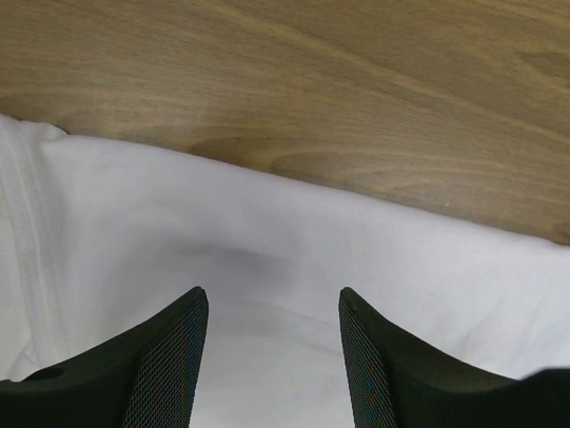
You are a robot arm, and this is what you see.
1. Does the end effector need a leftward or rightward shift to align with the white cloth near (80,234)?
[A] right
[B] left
B
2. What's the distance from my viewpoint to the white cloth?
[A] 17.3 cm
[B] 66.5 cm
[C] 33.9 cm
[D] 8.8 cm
A
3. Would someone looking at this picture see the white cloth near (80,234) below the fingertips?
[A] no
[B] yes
A
